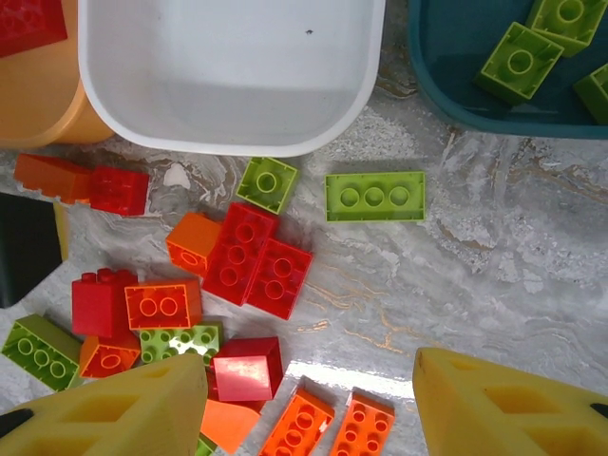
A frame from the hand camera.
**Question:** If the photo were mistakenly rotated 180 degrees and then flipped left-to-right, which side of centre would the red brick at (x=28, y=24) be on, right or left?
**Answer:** Left.

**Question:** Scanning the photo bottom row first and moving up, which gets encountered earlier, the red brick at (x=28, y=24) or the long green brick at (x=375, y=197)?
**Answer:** The long green brick.

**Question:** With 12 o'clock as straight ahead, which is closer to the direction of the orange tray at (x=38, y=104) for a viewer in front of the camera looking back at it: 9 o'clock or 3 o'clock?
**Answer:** 3 o'clock.

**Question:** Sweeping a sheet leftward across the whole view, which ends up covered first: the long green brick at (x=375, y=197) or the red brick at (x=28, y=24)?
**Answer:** The long green brick.

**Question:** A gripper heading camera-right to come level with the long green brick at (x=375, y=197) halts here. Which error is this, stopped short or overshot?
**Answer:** Stopped short.

